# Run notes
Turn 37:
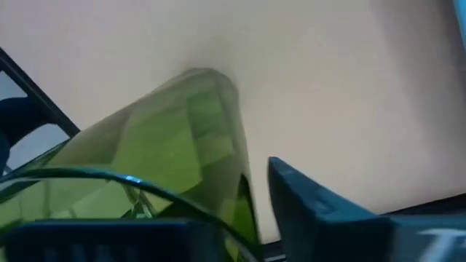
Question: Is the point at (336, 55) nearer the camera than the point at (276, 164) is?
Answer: No

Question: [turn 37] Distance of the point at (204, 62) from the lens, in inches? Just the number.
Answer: 8.0

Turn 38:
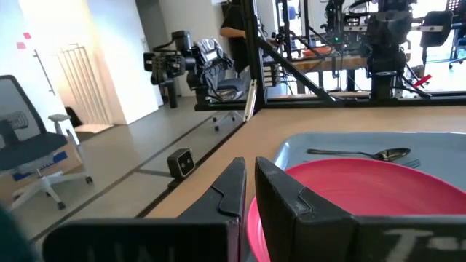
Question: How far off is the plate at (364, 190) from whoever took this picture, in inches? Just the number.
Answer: 13.4

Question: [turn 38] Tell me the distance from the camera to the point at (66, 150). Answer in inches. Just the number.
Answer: 104.7

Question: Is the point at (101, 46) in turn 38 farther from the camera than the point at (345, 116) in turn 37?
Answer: Yes

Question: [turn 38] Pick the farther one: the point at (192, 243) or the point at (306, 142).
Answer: point at (306, 142)

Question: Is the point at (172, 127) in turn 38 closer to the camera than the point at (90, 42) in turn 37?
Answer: No

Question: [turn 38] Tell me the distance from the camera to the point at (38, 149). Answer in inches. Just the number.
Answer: 76.4

